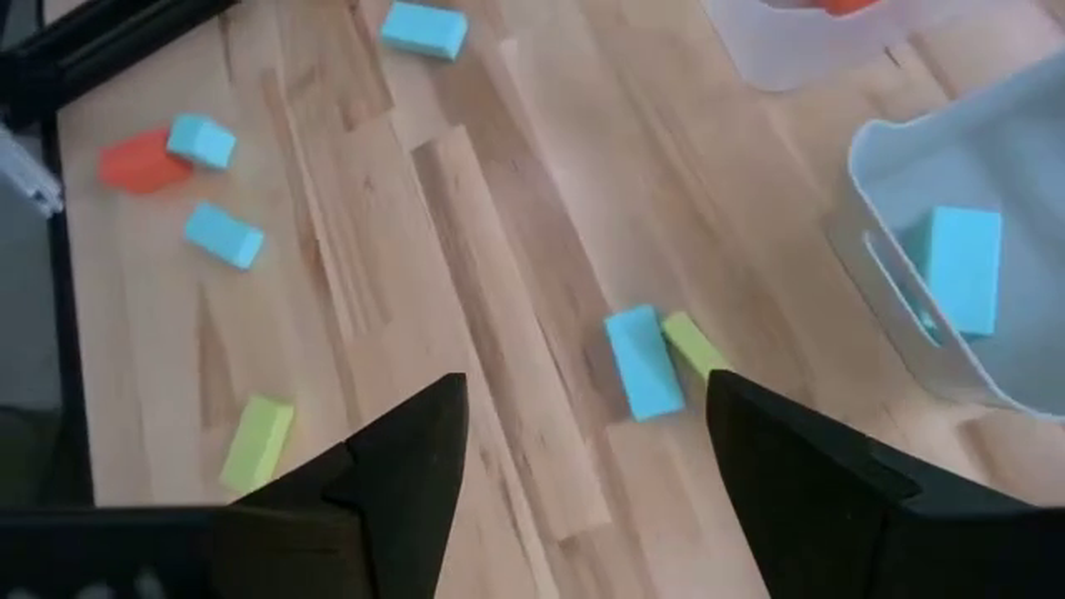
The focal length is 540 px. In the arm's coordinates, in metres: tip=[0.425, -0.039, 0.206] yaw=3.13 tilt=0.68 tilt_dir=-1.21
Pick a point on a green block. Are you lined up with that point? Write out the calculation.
Green block: pixel (694, 346)
Where the gripper would land, going straight down: (668, 430)
Error right in the picture ≈ 0.018 m
Error up in the picture ≈ 0.041 m
Picture right, in the arm's axes = (cos(yaw), sin(yaw)) = (cos(3.13), sin(3.13)) = (-1.000, 0.012)
Picture up, in the arm's axes = (-sin(yaw), cos(yaw)) = (-0.012, -1.000)
Move = error right × picture right + error up × picture up = 0.018 × (-1.000, 0.012) + 0.041 × (-0.012, -1.000) = (-0.018, -0.041) m
Goal = tip + move = (0.425, -0.039) + (-0.018, -0.041) = (0.407, -0.080) m
Length of the move = √((-0.018)² + (-0.041)²) = 0.045 m
Lined up (within 0.02 m)? 0.045 ≥ 0.02, so no
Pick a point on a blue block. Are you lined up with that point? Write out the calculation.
Blue block: pixel (643, 361)
Where the gripper would land, going straight down: (668, 430)
Error right in the picture ≈ -0.011 m
Error up in the picture ≈ 0.037 m
Picture right, in the arm's axes = (cos(yaw), sin(yaw)) = (cos(3.13), sin(3.13)) = (-1.000, 0.012)
Picture up, in the arm's axes = (-sin(yaw), cos(yaw)) = (-0.012, -1.000)
Move = error right × picture right + error up × picture up = -0.011 × (-1.000, 0.012) + 0.037 × (-0.012, -1.000) = (0.011, -0.037) m
Goal = tip + move = (0.425, -0.039) + (0.011, -0.037) = (0.436, -0.076) m
Length of the move = √(0.011² + (-0.037)²) = 0.039 m
Lined up (within 0.02 m)? 0.039 ≥ 0.02, so no
